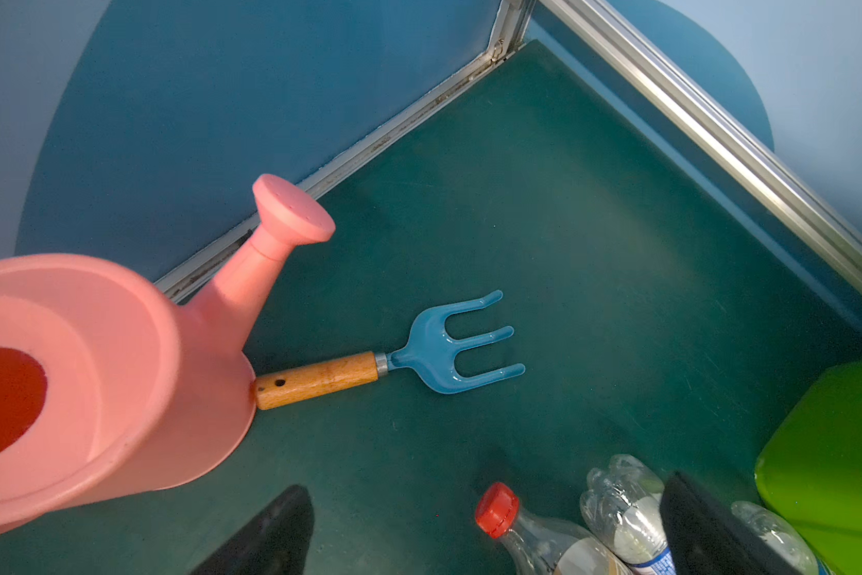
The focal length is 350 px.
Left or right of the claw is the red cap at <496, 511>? right
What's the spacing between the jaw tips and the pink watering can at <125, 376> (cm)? 14.6 centimetres
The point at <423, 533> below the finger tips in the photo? yes
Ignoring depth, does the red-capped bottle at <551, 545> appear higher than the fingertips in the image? no
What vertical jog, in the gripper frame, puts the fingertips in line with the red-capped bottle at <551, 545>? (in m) 0.152 metres down
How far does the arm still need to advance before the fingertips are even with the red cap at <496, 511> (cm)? 8.1 centimetres
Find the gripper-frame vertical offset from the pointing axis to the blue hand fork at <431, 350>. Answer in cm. 7.8 centimetres down
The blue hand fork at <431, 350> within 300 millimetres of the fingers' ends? yes
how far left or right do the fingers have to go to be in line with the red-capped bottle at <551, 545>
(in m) 0.047 metres right
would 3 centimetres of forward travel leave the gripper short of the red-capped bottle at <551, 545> yes
